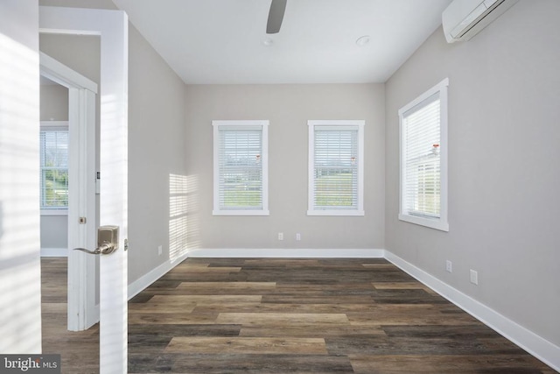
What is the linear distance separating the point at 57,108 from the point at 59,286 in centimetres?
315

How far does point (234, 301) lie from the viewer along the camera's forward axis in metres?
2.56

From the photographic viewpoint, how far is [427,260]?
2953 mm

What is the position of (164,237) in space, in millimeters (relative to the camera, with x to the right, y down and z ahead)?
(-1556, 681, 3375)

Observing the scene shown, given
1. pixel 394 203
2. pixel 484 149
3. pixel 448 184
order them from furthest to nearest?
1. pixel 394 203
2. pixel 448 184
3. pixel 484 149

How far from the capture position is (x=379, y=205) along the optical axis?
4.12 metres

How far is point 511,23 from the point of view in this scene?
1.89 m

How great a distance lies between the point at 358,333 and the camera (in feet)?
6.59

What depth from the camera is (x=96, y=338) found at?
192 cm

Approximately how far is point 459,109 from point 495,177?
77 centimetres

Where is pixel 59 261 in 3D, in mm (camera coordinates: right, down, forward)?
(-3510, 1186, 4012)

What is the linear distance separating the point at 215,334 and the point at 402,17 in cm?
342

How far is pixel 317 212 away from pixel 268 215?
81cm

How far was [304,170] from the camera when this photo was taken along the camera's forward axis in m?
4.13

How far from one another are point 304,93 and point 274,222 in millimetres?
2166

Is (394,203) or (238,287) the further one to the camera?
(394,203)

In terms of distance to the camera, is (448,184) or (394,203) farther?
(394,203)

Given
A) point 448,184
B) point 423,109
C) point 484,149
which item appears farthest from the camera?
point 423,109

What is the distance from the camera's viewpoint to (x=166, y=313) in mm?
2328

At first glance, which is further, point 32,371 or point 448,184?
point 448,184

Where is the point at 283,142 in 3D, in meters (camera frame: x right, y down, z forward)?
(0.05, -0.73, 4.12)

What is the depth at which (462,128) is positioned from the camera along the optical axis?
7.88ft

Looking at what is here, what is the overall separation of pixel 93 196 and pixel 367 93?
394 centimetres
